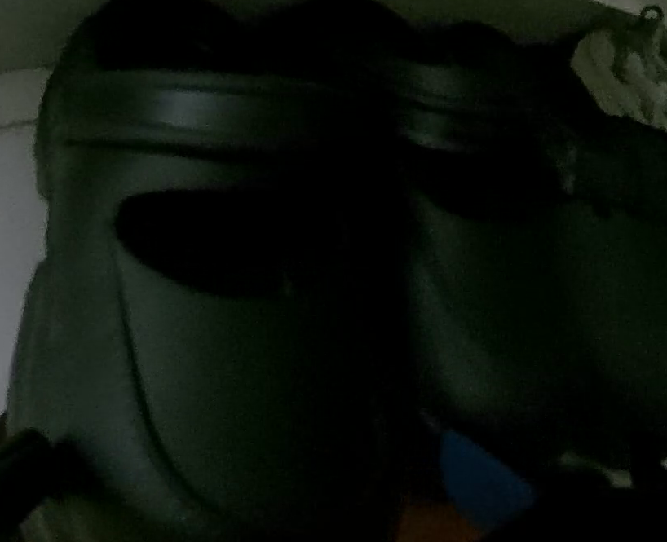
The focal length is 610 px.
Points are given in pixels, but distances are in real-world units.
distance from the spot at pixel <12, 209> to the spot at pixel <239, 125> is roughly 12cm
A straight line from the spot at pixel <420, 14> to the spot at pixel <10, 117> would be 25cm long.
The estimated depth of the spot at pixel <420, 14> from the camera is 35cm.
